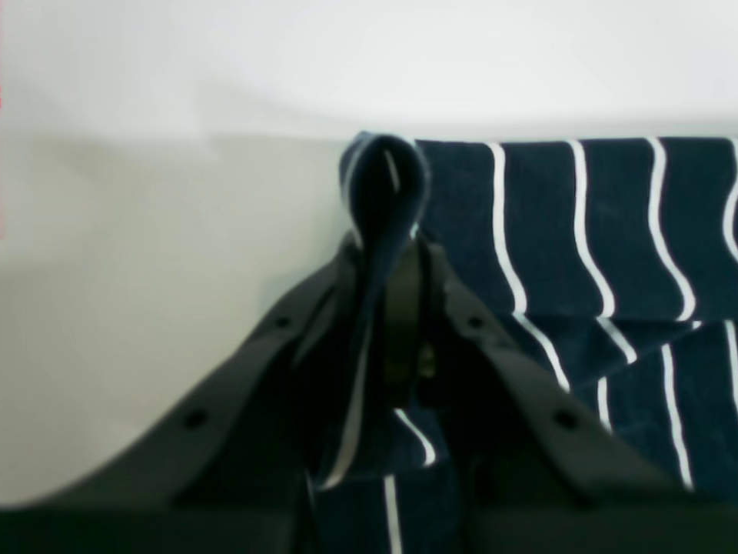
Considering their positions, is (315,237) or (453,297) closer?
(453,297)

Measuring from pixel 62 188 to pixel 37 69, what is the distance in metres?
0.036

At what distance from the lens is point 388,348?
97 millimetres

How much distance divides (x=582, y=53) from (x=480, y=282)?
3.70 inches

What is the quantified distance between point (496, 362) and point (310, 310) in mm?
40

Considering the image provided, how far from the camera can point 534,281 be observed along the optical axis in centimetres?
14.0

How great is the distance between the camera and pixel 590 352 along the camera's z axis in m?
0.144

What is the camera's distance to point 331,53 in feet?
0.451

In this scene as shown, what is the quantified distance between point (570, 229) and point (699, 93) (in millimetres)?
77

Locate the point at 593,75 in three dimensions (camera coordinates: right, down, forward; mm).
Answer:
(82, -74, 150)

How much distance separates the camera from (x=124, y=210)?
0.128 metres

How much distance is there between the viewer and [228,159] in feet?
0.434

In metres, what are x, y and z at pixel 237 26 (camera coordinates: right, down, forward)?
(-0.041, -0.079, 0.134)

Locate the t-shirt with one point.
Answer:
[385, 184]

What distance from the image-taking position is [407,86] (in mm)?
140

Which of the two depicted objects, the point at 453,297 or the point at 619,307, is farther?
the point at 619,307

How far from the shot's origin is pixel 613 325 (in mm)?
148
